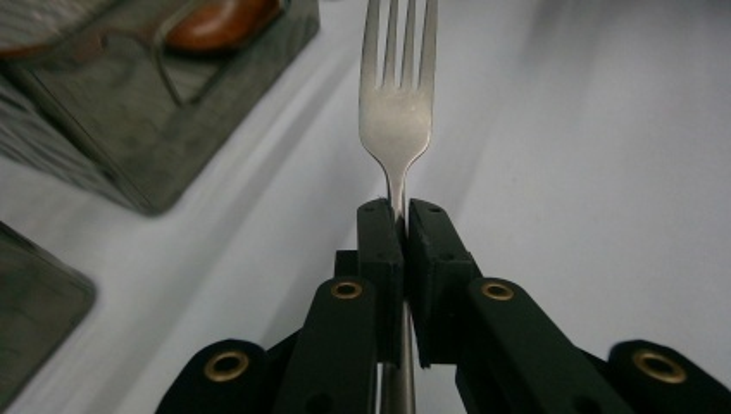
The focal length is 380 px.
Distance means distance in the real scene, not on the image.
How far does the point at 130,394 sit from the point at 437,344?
0.352 feet

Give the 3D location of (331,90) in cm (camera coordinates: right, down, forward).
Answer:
(-1.8, -6.1, 19.7)

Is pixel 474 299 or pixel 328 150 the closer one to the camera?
pixel 474 299

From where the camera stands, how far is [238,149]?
0.575 ft

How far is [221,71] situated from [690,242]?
8.17 inches

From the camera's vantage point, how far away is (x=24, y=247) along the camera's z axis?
108mm

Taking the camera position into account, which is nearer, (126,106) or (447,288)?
(447,288)

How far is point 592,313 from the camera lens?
0.452 ft

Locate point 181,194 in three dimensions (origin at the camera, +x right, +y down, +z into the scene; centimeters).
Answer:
(-7.9, -0.6, 16.0)

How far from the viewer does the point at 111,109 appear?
11.4cm

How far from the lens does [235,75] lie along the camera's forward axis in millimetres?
164

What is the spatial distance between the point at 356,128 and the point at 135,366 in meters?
0.131

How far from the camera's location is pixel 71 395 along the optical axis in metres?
0.120

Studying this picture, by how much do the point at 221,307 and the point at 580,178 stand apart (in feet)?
0.532

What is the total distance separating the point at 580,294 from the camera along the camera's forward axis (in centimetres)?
14.2

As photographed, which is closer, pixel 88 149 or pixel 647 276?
pixel 88 149

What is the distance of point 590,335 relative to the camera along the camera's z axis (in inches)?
5.26
